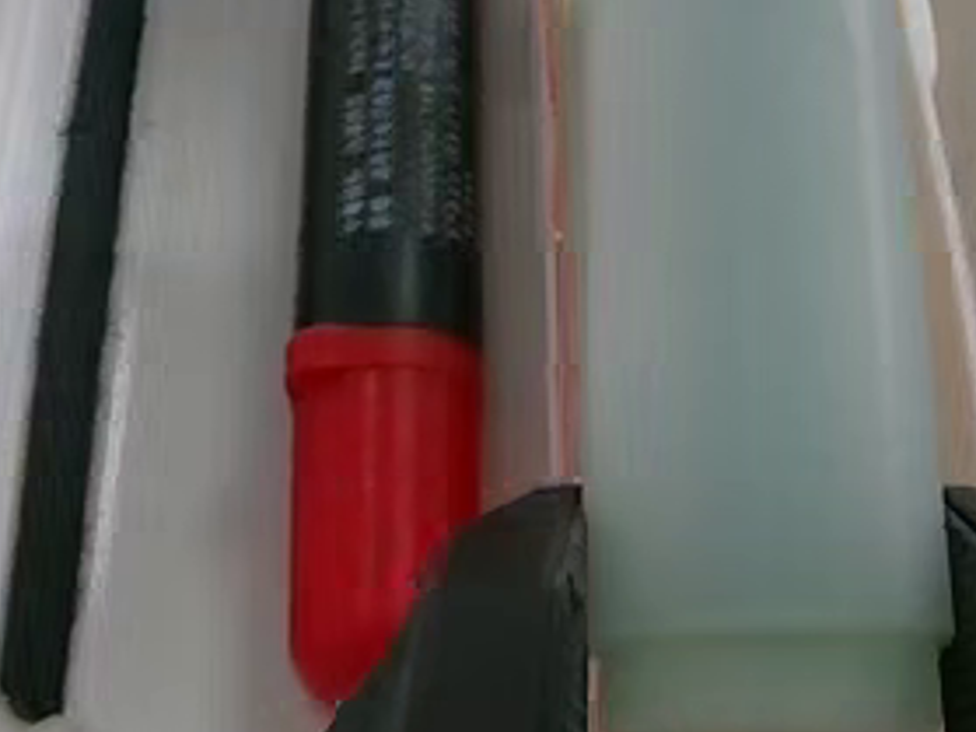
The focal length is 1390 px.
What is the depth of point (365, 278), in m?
0.124
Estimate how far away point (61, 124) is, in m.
0.128
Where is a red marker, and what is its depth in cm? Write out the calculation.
Position in the image: (383, 180)
Opposite edges: (306, 180), (477, 180)
Size in the image = 477 - 306 = 171 px
Physical size ~ 1.6 cm
Depth = focal length * physical size / size in the image = 1390 * 1.6 / 171 = 13.0 cm
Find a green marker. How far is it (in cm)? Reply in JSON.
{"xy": [739, 383], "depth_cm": 9.8}
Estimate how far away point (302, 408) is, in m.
0.124
